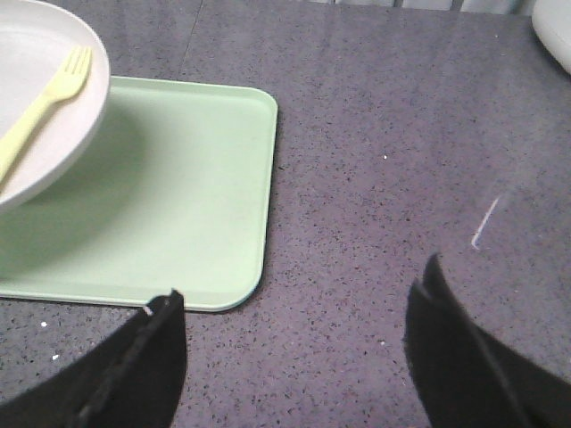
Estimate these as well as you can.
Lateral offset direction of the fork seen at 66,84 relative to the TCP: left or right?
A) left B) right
A) left
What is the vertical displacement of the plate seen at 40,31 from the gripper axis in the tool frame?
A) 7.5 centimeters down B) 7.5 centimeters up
B) 7.5 centimeters up
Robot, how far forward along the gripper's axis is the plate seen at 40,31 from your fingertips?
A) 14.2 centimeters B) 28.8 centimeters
B) 28.8 centimeters
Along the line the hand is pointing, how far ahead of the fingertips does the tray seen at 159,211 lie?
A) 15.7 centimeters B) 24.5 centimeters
B) 24.5 centimeters
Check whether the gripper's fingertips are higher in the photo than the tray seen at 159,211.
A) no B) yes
A) no
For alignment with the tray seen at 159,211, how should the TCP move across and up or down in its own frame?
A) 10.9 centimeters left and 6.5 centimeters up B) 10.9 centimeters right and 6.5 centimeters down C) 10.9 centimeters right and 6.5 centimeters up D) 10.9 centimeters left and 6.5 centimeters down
D) 10.9 centimeters left and 6.5 centimeters down
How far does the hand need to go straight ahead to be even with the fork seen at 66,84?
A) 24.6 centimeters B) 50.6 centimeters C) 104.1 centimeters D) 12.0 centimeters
A) 24.6 centimeters
